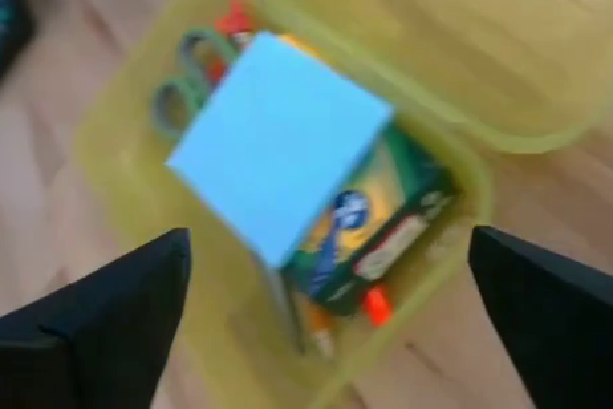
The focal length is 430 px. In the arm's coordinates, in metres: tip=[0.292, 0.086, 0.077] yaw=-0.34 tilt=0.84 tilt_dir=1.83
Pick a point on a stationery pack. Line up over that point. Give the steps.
Stationery pack: at (374, 230)
Going straight down, the gripper lands at: (432, 269)
Gap right in the picture ~ -0.012 m
Gap up in the picture ~ 0.012 m
Picture right, in the arm's axes = (cos(yaw), sin(yaw)) = (cos(-0.34), sin(-0.34)) = (0.943, -0.333)
Picture up, in the arm's axes = (-sin(yaw), cos(yaw)) = (0.333, 0.943)
Move = gap right * picture right + gap up * picture up = -0.012 * (0.943, -0.333) + 0.012 * (0.333, 0.943) = (-0.007, 0.015) m
Target = tip + move = (0.292, 0.086) + (-0.007, 0.015) = (0.285, 0.101) m
Distance to move = sqrt((-0.007)**2 + 0.015**2) = 0.017 m
Already lined up (within 0.02 m)? 0.017 < 0.02, so yes
